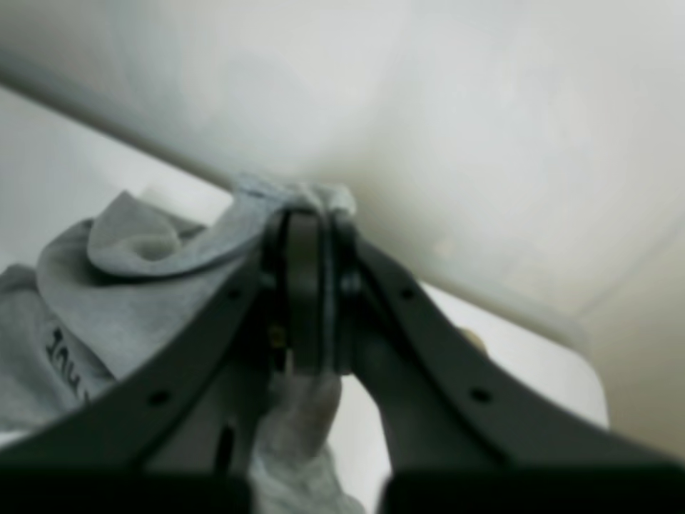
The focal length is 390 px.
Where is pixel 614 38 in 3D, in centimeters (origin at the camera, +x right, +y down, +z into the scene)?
(23.5, -18.9, 34.9)

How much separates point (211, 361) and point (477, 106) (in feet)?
1.43

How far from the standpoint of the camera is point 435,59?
403 millimetres

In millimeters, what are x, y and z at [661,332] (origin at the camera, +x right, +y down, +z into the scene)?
(449, 106, 572)

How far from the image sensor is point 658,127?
0.39m

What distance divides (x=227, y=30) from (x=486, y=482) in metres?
0.52

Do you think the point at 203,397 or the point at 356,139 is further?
the point at 356,139

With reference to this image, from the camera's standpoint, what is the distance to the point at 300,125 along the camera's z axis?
506 millimetres

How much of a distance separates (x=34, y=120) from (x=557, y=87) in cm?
64.7

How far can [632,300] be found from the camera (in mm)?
549

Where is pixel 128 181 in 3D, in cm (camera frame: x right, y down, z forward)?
(-29.1, -10.3, 51.6)

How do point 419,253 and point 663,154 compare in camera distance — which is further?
point 419,253

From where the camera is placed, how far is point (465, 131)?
44.9 cm

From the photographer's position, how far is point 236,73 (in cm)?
48.0

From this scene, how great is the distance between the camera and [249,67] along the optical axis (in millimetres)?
469

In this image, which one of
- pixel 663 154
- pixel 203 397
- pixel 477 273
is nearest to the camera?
pixel 203 397

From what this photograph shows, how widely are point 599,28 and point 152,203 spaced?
520 mm

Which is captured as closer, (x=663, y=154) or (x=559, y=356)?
(x=663, y=154)

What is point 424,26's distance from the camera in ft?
1.26

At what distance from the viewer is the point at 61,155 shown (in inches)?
19.79

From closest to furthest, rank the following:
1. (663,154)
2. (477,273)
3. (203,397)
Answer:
1. (203,397)
2. (663,154)
3. (477,273)

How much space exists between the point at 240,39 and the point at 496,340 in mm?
519
